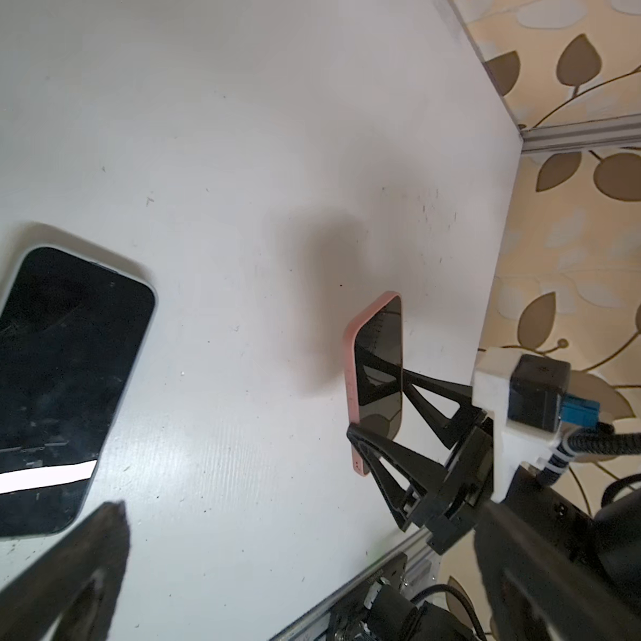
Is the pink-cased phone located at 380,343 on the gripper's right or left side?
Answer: right
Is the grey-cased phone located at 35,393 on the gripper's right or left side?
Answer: left
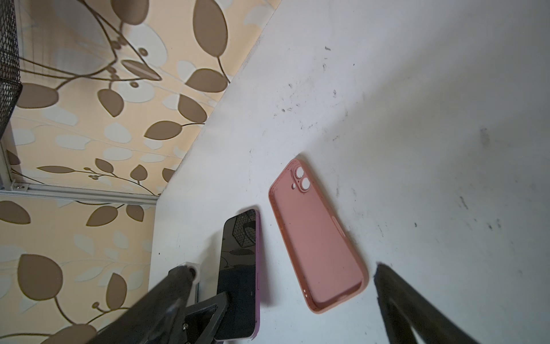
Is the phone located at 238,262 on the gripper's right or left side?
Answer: left
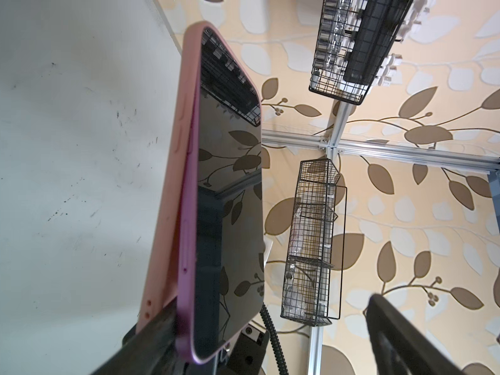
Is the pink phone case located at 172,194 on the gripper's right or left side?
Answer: left
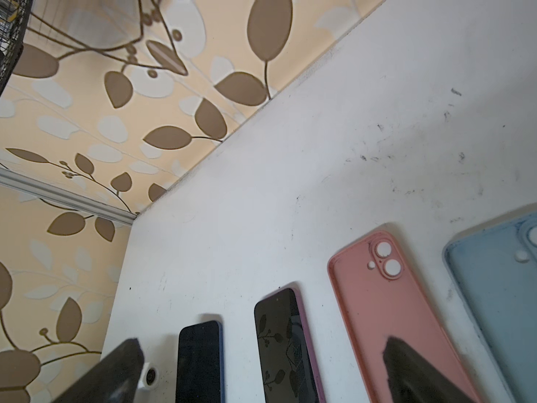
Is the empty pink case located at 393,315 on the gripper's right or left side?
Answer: right
